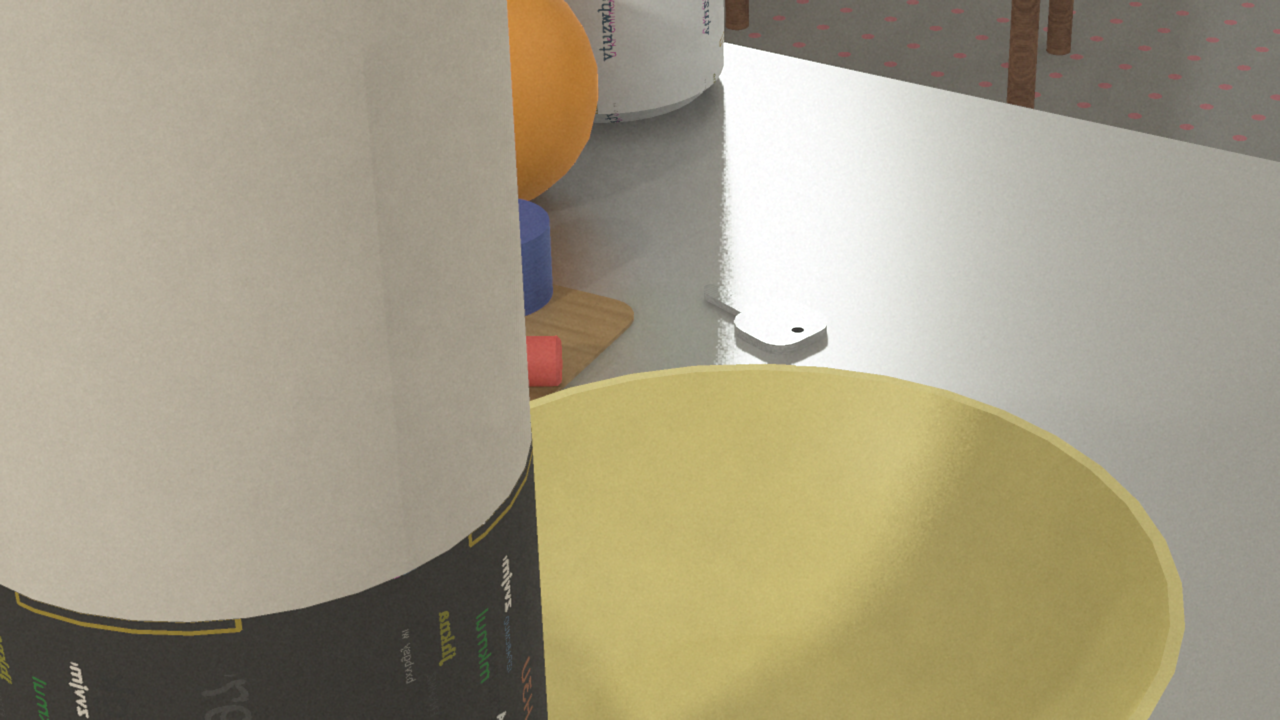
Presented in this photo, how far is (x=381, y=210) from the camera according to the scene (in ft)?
1.04

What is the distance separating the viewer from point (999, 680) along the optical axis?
554mm

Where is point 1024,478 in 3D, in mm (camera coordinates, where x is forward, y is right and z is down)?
(574, 88, 27)

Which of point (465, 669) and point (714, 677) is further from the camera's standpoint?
point (714, 677)

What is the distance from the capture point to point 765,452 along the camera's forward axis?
601 millimetres

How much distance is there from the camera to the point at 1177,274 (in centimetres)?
73.3

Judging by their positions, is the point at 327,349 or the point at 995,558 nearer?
the point at 327,349

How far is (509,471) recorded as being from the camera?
358mm

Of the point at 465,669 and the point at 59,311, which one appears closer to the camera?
the point at 59,311

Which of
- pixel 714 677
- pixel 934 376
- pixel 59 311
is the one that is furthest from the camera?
pixel 934 376

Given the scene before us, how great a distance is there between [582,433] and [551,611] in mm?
44

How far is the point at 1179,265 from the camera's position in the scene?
0.74 m

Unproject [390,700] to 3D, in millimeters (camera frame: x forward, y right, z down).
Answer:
(351, -35, 48)

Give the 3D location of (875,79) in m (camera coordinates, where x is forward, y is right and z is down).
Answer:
(0.858, 0.080, -0.096)

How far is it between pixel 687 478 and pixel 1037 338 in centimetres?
14.8

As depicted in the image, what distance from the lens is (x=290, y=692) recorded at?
34.3 cm

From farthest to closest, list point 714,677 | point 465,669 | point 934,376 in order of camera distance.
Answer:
point 934,376
point 714,677
point 465,669

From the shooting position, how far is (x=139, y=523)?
12.88 inches

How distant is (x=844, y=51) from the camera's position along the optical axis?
2.91 m

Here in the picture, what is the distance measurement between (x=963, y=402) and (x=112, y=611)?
0.29 meters

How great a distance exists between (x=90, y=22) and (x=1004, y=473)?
32.5cm

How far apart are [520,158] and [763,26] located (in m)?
2.27

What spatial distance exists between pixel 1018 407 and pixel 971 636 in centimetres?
11.9
